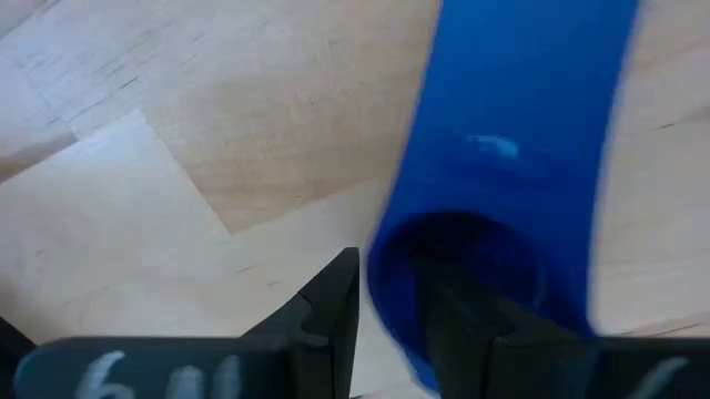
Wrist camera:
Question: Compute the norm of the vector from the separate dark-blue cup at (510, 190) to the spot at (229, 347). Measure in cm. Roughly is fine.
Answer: 9 cm

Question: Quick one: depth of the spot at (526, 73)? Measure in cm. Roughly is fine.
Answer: 9 cm

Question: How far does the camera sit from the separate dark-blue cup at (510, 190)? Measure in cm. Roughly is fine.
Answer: 10 cm

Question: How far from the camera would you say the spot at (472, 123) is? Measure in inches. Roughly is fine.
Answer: 4 in

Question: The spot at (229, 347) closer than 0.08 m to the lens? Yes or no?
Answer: yes

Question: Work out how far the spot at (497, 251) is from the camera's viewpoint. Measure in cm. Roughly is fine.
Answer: 11 cm

